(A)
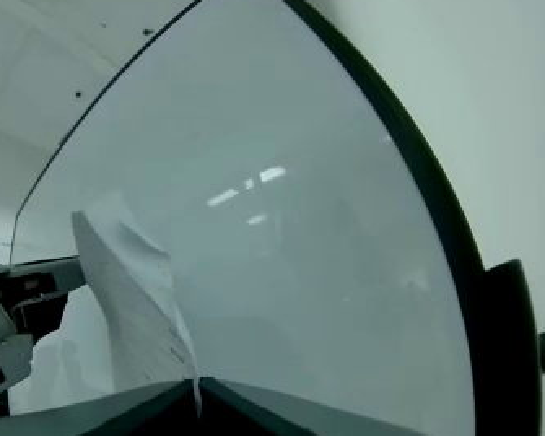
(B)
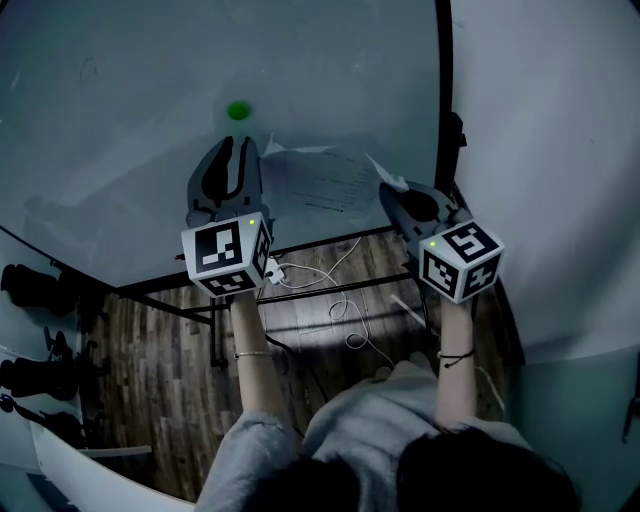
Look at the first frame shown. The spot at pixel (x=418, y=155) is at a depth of 157 mm.
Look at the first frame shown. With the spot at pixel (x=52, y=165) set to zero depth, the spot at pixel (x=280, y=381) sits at -398 mm.
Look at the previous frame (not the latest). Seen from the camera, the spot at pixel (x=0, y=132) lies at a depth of 1853 mm.
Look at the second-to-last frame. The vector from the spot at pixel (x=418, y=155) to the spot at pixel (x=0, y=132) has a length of 3910 mm.
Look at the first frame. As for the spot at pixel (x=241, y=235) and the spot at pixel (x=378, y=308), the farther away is the spot at pixel (x=241, y=235).
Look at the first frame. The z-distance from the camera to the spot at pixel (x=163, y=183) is 255 mm.
